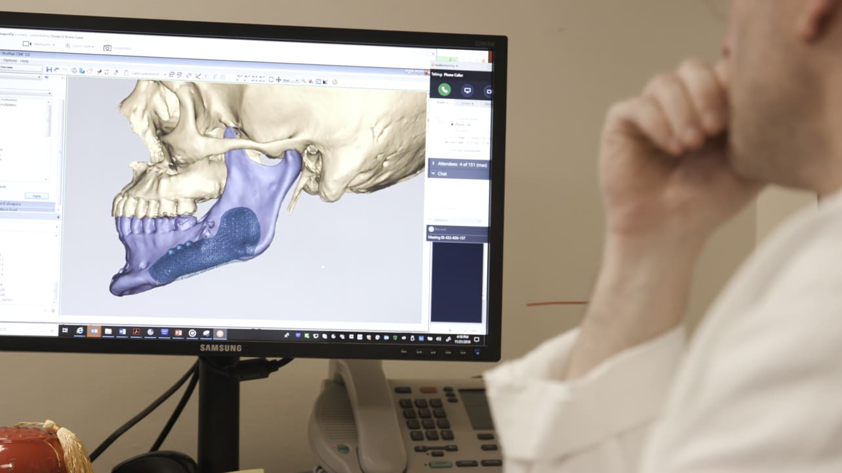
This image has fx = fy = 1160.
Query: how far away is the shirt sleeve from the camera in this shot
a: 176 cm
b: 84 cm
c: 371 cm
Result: b
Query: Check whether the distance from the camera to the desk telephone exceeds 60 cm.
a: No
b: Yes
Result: b
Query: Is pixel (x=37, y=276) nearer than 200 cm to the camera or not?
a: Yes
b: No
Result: a
